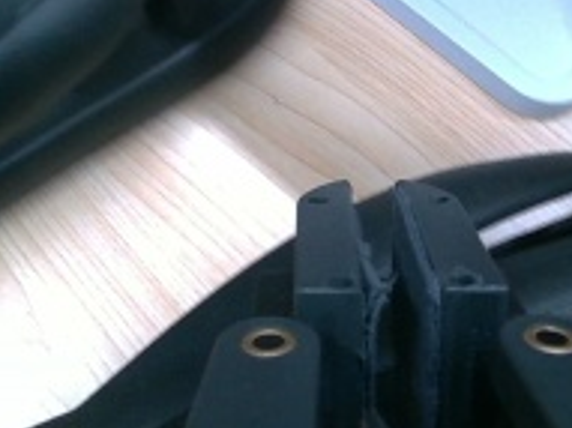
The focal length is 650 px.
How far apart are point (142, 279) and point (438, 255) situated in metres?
0.149

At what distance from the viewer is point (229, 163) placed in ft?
0.748

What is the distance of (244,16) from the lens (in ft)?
0.778

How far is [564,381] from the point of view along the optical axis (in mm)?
62

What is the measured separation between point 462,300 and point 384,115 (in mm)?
166

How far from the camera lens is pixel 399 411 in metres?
0.085

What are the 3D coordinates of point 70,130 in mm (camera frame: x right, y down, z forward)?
(-71, -28, 220)

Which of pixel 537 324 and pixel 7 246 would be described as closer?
pixel 537 324

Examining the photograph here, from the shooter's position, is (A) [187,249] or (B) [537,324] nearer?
(B) [537,324]

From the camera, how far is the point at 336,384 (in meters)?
0.079

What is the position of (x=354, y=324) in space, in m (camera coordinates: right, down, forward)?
(0.008, 0.013, 0.078)

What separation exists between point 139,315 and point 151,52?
9.1 cm

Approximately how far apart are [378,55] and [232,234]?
0.088 meters

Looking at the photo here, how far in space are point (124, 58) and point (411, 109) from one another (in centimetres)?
10.4

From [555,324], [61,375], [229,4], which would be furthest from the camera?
[229,4]

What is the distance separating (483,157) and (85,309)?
0.476ft

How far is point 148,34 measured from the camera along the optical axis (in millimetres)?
232

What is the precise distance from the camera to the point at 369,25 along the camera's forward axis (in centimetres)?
24.7

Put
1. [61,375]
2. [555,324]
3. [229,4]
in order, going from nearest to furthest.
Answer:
1. [555,324]
2. [61,375]
3. [229,4]

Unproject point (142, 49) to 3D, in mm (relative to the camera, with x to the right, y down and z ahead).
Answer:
(-50, -58, 229)

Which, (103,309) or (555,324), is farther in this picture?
(103,309)

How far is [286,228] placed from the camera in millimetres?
221

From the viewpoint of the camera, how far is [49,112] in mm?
217
